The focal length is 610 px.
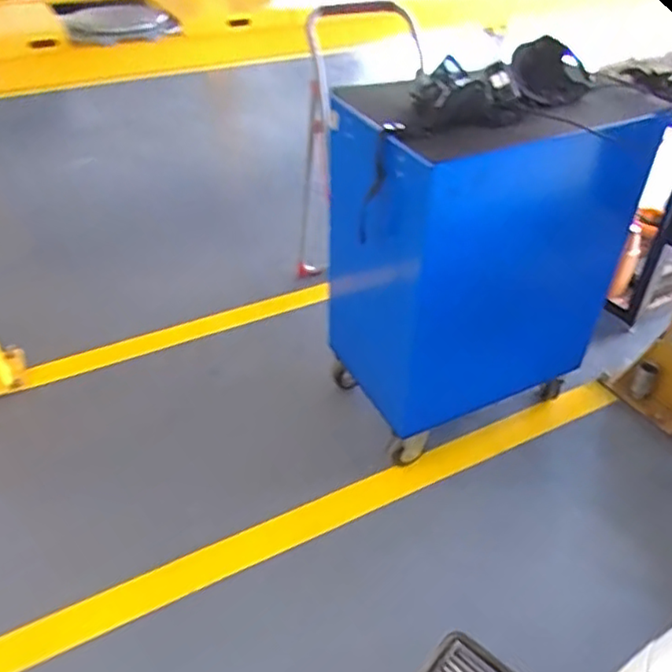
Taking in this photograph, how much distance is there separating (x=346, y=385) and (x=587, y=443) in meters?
0.733

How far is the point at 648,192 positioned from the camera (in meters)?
2.219

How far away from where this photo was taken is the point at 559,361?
1714mm

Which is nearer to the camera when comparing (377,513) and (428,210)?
(428,210)

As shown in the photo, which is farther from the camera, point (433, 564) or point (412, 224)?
point (433, 564)

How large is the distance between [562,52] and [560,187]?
347 mm

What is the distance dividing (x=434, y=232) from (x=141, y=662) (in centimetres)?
119.7

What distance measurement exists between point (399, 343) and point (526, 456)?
0.518 meters

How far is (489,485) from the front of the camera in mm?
1667

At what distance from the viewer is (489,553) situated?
5.180 feet

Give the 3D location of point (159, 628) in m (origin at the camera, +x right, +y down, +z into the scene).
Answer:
(-0.423, 0.700, 1.457)

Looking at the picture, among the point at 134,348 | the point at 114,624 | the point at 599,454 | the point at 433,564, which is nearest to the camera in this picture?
the point at 114,624

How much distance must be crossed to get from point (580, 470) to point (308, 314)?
977mm

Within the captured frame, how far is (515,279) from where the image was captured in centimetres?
147.4

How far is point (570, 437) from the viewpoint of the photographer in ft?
5.849

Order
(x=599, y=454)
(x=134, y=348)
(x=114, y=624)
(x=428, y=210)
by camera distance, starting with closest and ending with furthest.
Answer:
(x=428, y=210) < (x=114, y=624) < (x=599, y=454) < (x=134, y=348)

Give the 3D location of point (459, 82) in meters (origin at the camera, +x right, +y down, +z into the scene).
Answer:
(0.253, -0.520, 1.270)

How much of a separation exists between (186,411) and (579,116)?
4.935 feet

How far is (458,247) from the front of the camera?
4.370ft

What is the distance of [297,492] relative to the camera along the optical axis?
2.135 metres

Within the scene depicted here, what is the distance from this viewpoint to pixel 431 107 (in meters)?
1.246

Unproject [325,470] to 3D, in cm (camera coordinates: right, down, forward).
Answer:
(-3.7, 46.7, 211.0)

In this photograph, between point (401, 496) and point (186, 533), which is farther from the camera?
point (186, 533)
